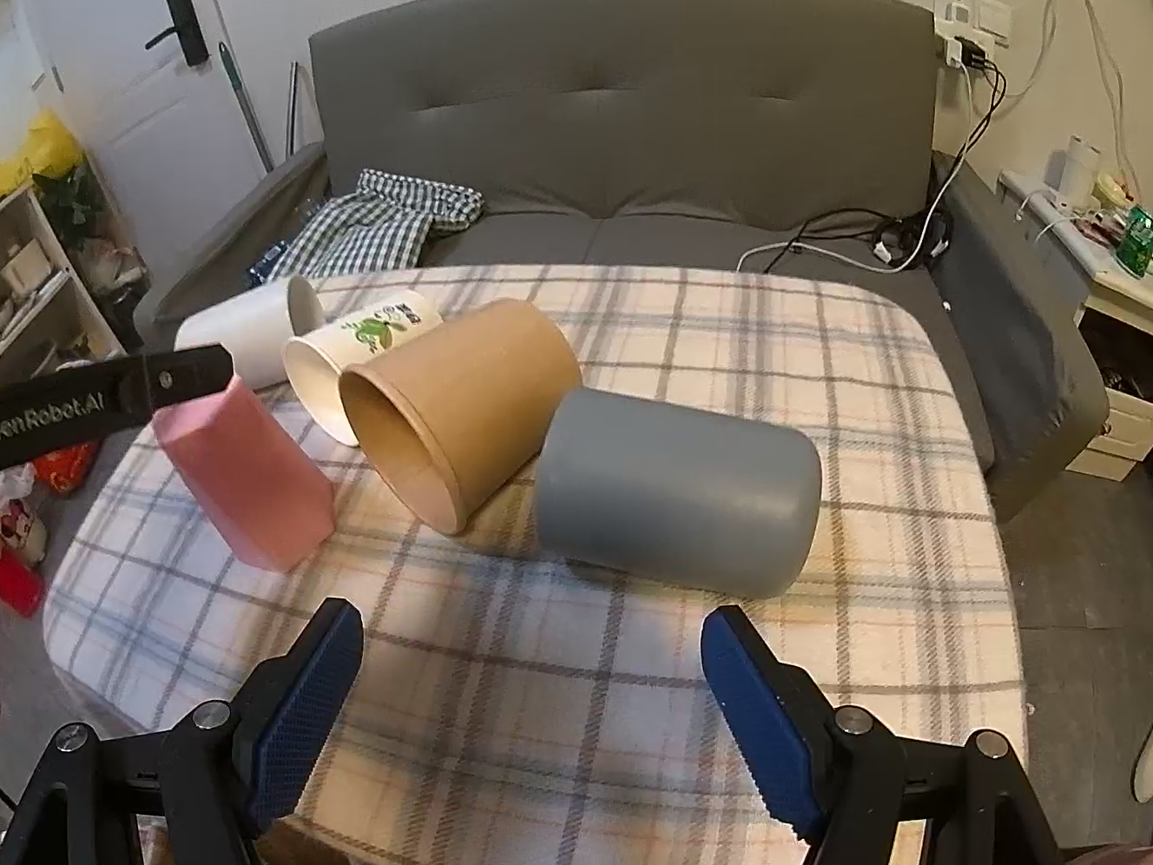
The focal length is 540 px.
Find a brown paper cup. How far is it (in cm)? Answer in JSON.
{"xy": [454, 409], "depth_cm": 20.3}
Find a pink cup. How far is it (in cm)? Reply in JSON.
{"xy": [261, 491], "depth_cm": 22.1}
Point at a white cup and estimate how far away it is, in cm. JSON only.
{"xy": [314, 358], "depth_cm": 27.6}
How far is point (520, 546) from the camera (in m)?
0.24
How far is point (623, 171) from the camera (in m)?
0.79
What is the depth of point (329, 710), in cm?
9.0
